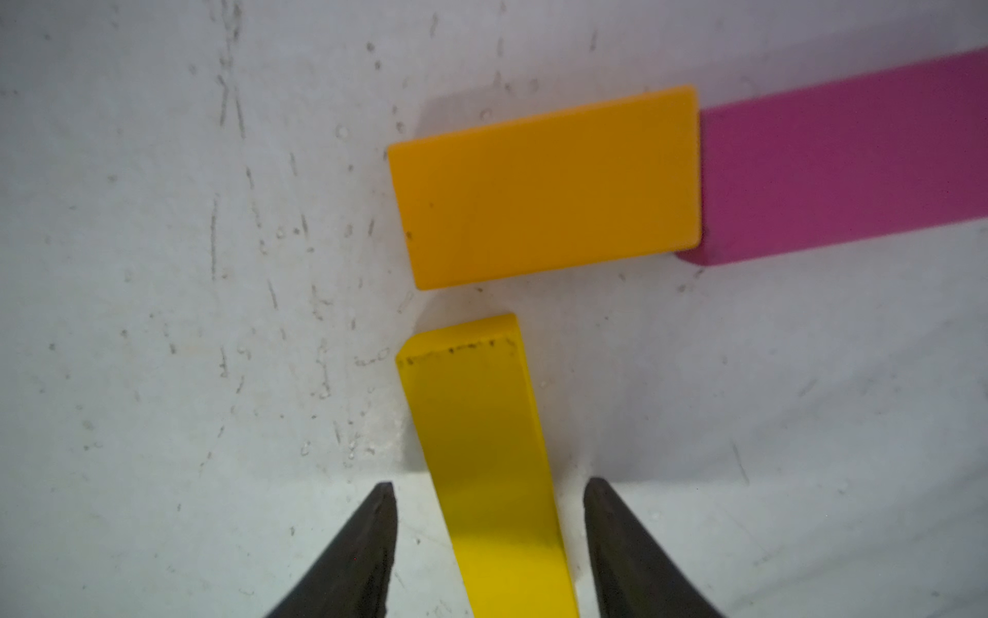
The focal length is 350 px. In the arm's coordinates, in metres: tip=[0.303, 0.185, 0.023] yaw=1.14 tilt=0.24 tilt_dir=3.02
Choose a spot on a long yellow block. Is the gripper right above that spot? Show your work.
Long yellow block: at (480, 455)
Spot straight below the gripper: (489, 500)
Offset right in the picture ≈ -0.002 m
Offset up in the picture ≈ 0.017 m
Picture right, in the arm's axes = (cos(yaw), sin(yaw)) = (cos(1.14), sin(1.14)) = (0.418, 0.909)
Picture up, in the arm's axes = (-sin(yaw), cos(yaw)) = (-0.909, 0.418)
Move = offset right * picture right + offset up * picture up = -0.002 * (0.418, 0.909) + 0.017 * (-0.909, 0.418) = (-0.016, 0.005) m
Goal = tip + move = (0.303, 0.185) + (-0.016, 0.005) = (0.287, 0.190) m
Distance to move = sqrt((-0.016)^2 + 0.005^2) = 0.017 m
Lined up (within 0.02 m)? 0.017 < 0.02, so yes
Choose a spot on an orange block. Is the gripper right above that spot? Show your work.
Orange block: at (545, 186)
Spot straight below the gripper: (489, 500)
Offset right in the picture ≈ 0.011 m
Offset up in the picture ≈ 0.077 m
Picture right, in the arm's axes = (cos(yaw), sin(yaw)) = (cos(1.14), sin(1.14)) = (0.418, 0.909)
Picture up, in the arm's axes = (-sin(yaw), cos(yaw)) = (-0.909, 0.418)
Move = offset right * picture right + offset up * picture up = 0.011 * (0.418, 0.909) + 0.077 * (-0.909, 0.418) = (-0.065, 0.042) m
Goal = tip + move = (0.303, 0.185) + (-0.065, 0.042) = (0.238, 0.227) m
Distance to move = sqrt((-0.065)^2 + 0.042^2) = 0.077 m
Lined up (within 0.02 m)? 0.077 >= 0.02, so no
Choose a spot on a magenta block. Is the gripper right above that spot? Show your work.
Magenta block: at (845, 154)
Spot straight below the gripper: (489, 500)
Offset right in the picture ≈ 0.068 m
Offset up in the picture ≈ 0.083 m
Picture right, in the arm's axes = (cos(yaw), sin(yaw)) = (cos(1.14), sin(1.14)) = (0.418, 0.909)
Picture up, in the arm's axes = (-sin(yaw), cos(yaw)) = (-0.909, 0.418)
Move = offset right * picture right + offset up * picture up = 0.068 * (0.418, 0.909) + 0.083 * (-0.909, 0.418) = (-0.047, 0.097) m
Goal = tip + move = (0.303, 0.185) + (-0.047, 0.097) = (0.256, 0.282) m
Distance to move = sqrt((-0.047)^2 + 0.097^2) = 0.108 m
Lined up (within 0.02 m)? 0.108 >= 0.02, so no
